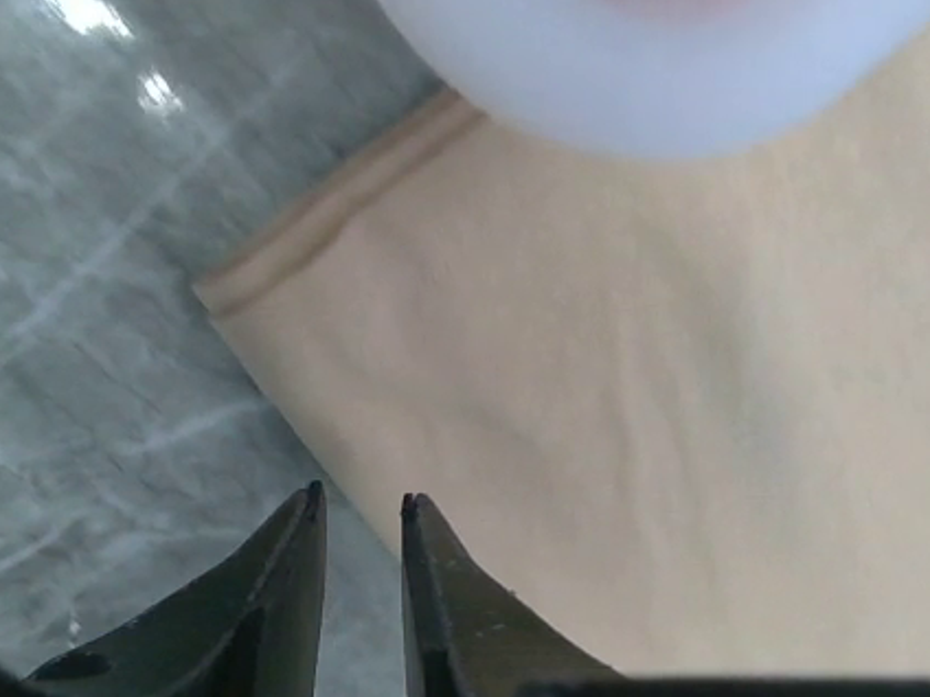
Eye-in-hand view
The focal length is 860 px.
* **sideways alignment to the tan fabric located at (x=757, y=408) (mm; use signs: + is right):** 108
